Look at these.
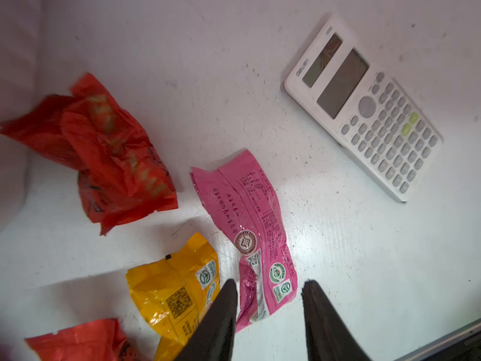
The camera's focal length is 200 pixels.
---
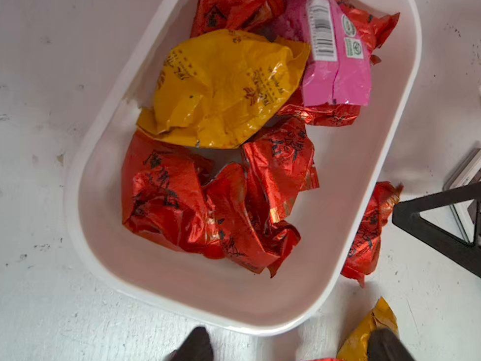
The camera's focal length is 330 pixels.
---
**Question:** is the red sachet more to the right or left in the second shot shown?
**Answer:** right

